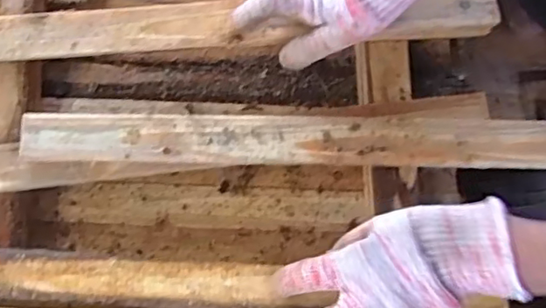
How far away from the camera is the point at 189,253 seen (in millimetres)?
552

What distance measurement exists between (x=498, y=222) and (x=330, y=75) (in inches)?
9.27

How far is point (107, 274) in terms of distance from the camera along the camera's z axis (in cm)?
48.1

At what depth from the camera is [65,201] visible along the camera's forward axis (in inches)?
21.48

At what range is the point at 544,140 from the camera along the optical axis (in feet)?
1.822

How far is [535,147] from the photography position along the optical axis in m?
0.554

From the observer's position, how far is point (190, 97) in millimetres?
581

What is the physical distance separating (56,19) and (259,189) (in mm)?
252

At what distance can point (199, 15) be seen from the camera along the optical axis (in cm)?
53.4

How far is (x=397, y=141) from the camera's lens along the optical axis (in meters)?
0.538

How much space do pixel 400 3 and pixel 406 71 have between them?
0.105 meters

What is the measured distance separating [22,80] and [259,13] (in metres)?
0.233

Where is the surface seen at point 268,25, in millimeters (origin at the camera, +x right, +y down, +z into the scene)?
(-7, -118, 539)

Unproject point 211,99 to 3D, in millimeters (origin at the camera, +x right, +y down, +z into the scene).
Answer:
(-64, -55, 584)

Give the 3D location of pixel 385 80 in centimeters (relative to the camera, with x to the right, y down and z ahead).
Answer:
(10.3, -7.1, 58.0)

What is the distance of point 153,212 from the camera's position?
1.821ft

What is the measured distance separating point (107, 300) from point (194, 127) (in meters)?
0.166
